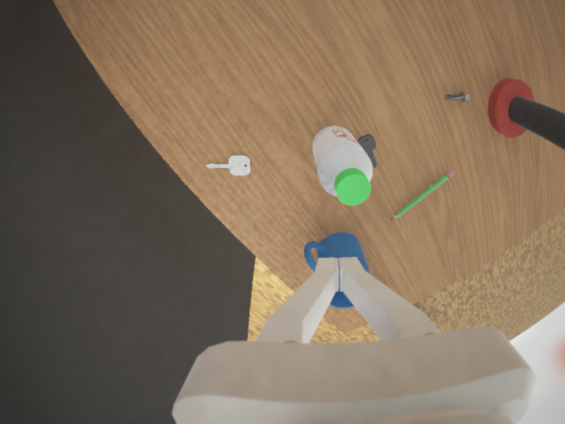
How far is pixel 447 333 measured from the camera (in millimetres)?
43

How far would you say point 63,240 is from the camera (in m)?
0.392

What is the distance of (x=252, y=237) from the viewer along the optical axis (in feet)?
1.250

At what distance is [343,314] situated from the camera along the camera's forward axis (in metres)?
0.493

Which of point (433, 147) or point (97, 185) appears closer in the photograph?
point (433, 147)

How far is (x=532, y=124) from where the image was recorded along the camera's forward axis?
192 mm

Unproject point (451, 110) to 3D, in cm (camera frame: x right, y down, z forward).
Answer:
(21.4, -13.3, 26.4)

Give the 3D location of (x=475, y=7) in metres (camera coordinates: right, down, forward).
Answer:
(0.225, -0.258, 0.180)

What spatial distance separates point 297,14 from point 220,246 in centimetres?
76.9

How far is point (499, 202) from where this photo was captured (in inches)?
13.27

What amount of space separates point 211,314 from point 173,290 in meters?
0.135

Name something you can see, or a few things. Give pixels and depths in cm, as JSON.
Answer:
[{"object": "key", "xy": [368, 147], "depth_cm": 29.6}, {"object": "bolt", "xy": [457, 96], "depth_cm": 24.4}, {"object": "pencil", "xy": [424, 194], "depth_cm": 32.6}, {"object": "bottle", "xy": [342, 165], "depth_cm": 21.6}]

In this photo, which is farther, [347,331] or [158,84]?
[347,331]

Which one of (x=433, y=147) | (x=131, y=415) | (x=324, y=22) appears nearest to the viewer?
(x=324, y=22)

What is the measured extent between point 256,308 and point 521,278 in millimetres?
2424

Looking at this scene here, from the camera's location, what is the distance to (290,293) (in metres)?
1.586

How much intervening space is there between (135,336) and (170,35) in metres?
0.528

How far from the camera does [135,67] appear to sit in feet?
0.808
